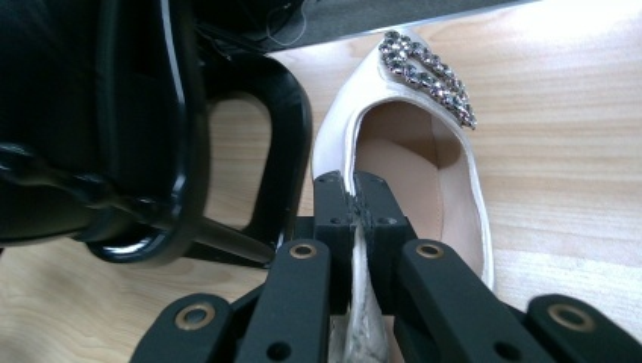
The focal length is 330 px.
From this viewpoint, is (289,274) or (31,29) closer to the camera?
(289,274)

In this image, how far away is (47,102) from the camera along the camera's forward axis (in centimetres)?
14.2

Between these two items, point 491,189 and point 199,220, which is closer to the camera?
point 199,220

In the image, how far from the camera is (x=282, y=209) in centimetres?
26.8

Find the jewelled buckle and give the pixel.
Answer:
(427, 71)

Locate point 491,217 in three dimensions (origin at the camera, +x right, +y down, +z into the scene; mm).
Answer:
(108, 22, 204)

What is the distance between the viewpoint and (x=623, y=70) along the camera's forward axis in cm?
20.2

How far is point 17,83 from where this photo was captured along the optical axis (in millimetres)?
135

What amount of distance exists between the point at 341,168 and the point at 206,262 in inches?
8.77

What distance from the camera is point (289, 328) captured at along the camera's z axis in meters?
0.052

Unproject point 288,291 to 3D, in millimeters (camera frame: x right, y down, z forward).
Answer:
(-6, 20, 61)

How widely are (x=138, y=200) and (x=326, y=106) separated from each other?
19.1 cm

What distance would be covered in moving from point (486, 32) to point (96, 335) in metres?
0.459

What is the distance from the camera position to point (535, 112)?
217 millimetres

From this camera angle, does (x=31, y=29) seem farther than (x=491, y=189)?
No

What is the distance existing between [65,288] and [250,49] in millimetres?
360

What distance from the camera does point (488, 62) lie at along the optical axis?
247 millimetres

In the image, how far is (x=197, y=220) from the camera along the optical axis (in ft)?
0.606
